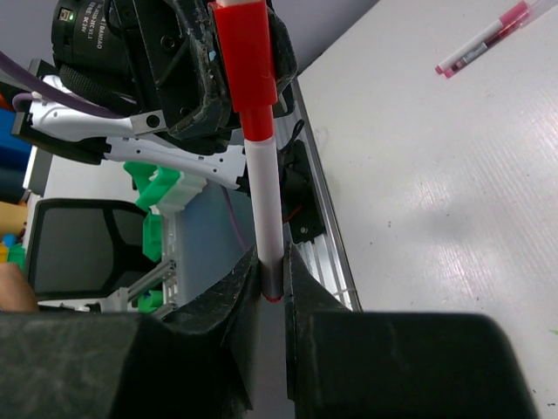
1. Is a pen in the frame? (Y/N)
Y
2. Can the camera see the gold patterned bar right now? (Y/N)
N
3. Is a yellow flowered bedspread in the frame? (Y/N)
N
